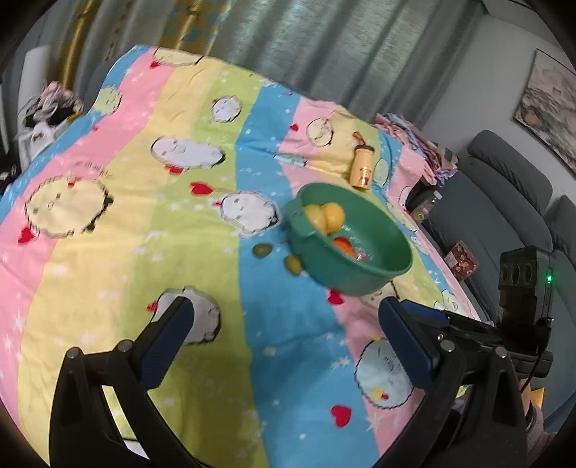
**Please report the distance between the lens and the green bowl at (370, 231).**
Relative to the camera, the green bowl at (370, 231) sits at a depth of 40.4 cm.

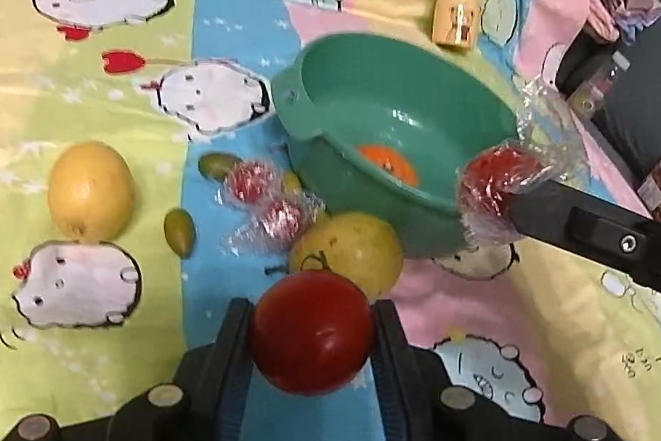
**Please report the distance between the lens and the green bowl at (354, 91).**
Relative to the camera, the green bowl at (354, 91) sits at a depth of 39.4 cm.

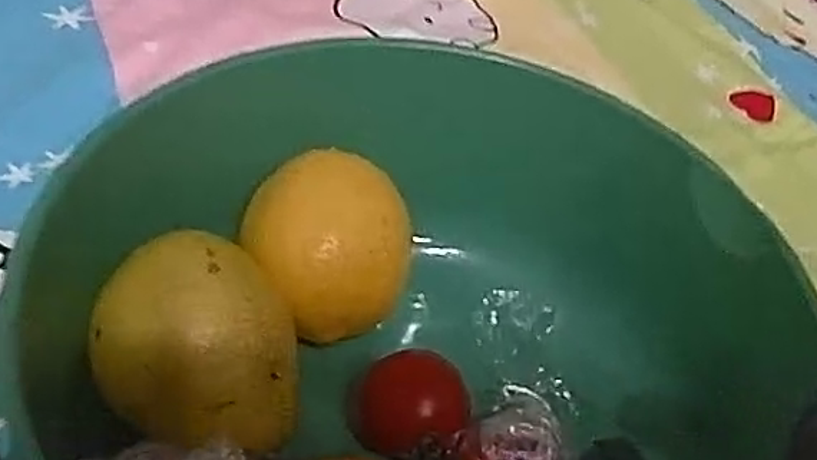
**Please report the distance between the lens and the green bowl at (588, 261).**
Relative to the camera, the green bowl at (588, 261) sits at a depth of 27.9 cm.

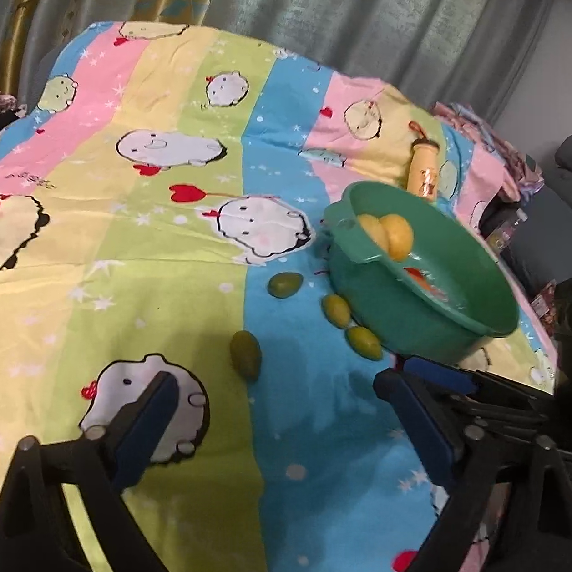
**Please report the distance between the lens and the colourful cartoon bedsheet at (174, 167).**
Relative to the camera, the colourful cartoon bedsheet at (174, 167) sits at a depth of 29.7 cm.

